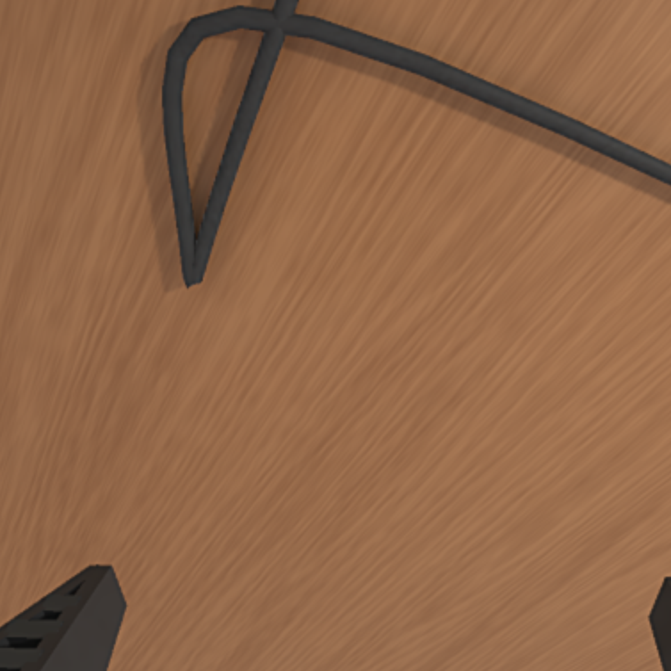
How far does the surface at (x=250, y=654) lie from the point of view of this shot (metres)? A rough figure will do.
approximately 0.36 metres

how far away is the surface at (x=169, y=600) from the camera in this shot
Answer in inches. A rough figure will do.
approximately 13 inches

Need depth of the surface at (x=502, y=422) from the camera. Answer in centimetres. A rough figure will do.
approximately 24 centimetres

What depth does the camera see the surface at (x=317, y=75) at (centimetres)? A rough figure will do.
approximately 17 centimetres

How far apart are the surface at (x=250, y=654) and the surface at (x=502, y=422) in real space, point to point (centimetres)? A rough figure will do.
approximately 24 centimetres

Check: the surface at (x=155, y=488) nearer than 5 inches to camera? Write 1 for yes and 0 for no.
0

